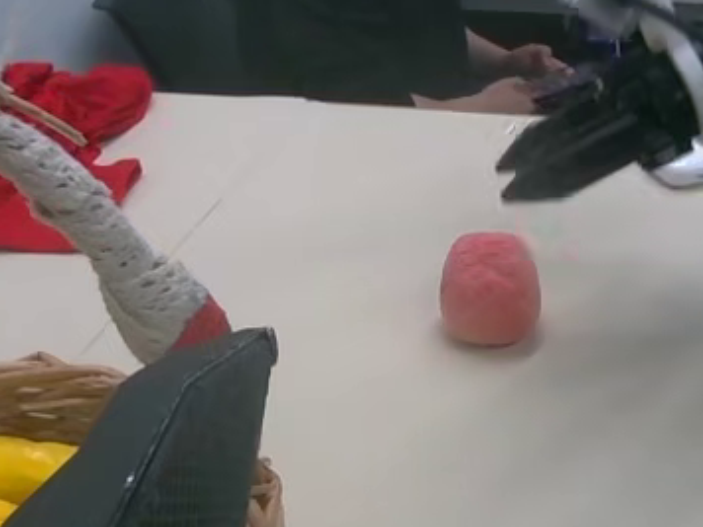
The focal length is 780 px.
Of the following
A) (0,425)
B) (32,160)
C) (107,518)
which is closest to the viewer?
(107,518)

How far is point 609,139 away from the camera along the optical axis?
350 mm

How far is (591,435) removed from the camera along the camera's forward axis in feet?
1.197

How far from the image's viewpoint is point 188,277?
209mm

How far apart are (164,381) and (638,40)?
0.326 metres

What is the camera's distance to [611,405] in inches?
14.94

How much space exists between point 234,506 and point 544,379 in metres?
0.337

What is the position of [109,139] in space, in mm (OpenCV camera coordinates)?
(-216, -112, 739)

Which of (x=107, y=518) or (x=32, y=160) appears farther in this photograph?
(x=32, y=160)

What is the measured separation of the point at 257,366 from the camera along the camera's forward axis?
0.311 feet

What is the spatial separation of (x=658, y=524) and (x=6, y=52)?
843 millimetres

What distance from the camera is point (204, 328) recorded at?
21.1 cm

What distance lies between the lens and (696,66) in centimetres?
33.2

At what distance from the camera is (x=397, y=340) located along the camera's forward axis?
0.437 m

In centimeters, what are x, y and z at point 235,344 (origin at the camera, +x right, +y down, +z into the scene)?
(-1.3, 0.9, 9.0)

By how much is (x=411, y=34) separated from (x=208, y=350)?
0.950m

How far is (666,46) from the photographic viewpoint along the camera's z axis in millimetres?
337

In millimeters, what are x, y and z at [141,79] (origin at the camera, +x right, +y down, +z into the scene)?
(-202, -179, 794)

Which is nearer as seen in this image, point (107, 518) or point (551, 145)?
point (107, 518)

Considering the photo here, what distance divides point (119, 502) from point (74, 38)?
3.336 ft

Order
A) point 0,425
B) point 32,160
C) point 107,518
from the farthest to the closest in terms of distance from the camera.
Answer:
1. point 0,425
2. point 32,160
3. point 107,518

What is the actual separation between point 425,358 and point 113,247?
0.819ft
